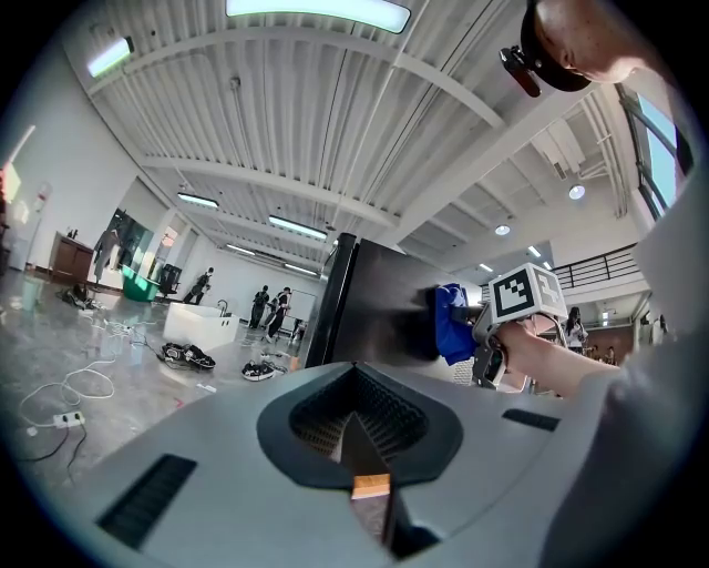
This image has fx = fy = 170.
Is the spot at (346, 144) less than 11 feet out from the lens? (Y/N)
Y.
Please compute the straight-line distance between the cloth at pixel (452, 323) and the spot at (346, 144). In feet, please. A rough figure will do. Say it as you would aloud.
Seven feet.
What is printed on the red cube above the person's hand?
The cube is white rather than red, and it has a black-and-white square marker pattern on it.
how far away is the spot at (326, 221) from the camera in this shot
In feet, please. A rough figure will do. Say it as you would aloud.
Eleven feet.
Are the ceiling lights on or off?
The ceiling lights are on.
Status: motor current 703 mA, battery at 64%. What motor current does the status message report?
The reported motor current is 703 mA.
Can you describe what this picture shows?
A fisheye view from a gripper shows a large white-walled room with a ribbed ceiling, several people in the background, cables on the floor, and a person's arm using a second gripper near a blue cloth and a large dark panel.
